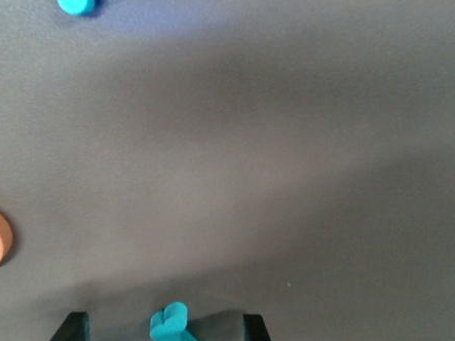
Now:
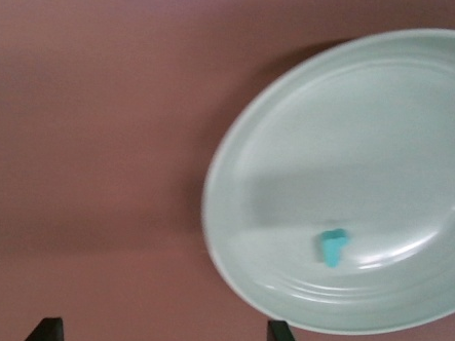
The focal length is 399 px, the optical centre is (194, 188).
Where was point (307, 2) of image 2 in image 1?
out of view
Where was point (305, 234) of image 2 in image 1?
out of view
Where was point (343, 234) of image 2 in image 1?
out of view
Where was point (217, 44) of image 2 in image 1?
out of view
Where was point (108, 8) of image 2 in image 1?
out of view
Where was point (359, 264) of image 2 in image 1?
out of view
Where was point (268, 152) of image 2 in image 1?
out of view
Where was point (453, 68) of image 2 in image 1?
out of view
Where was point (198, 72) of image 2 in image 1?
out of view
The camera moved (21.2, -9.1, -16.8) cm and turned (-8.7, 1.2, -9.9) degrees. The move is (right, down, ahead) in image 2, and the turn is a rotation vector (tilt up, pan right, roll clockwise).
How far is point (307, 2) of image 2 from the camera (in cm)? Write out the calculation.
Same point in image 1: out of view, so can't triangulate
Estimated depth ≈ 19.2 cm
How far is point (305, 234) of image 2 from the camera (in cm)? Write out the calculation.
Same point in image 1: out of view, so can't triangulate
Estimated depth ≈ 25.6 cm
